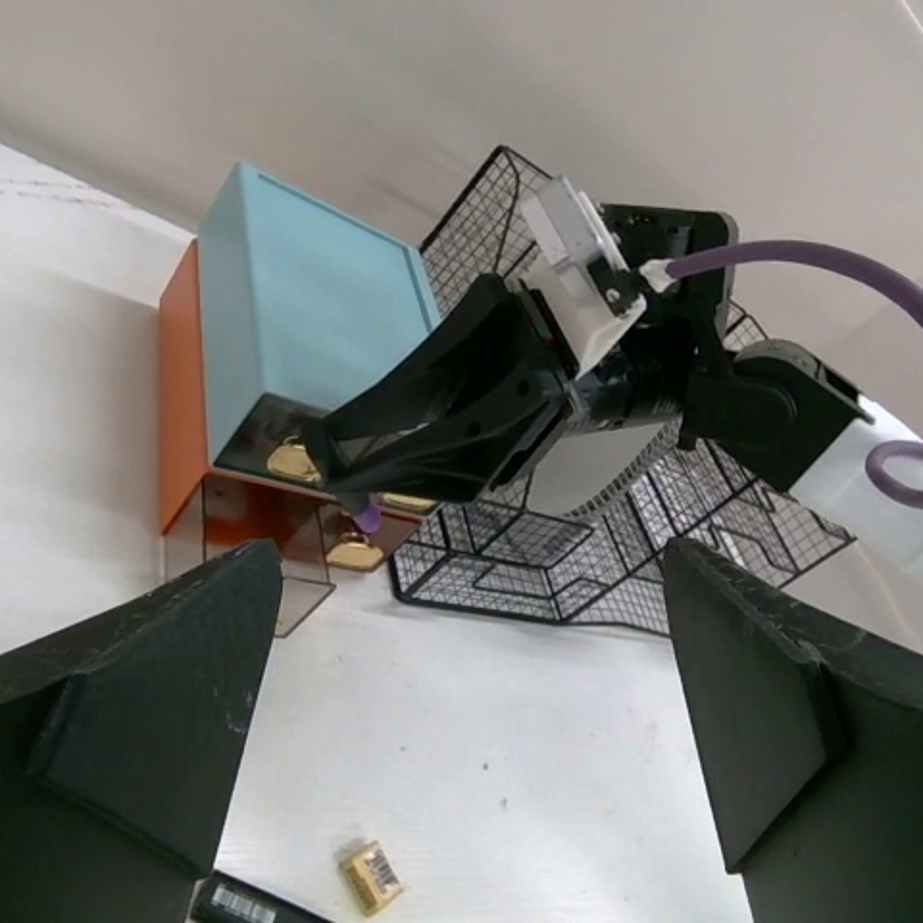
Should the gripper move right or left so that it ends up farther from the barcode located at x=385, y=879?
right

What direction should the gripper shift laterally to get farther from the teal box located at x=318, y=299?
right

In the picture, does the path from the teal box located at x=318, y=299 to the barcode go down or up?
down

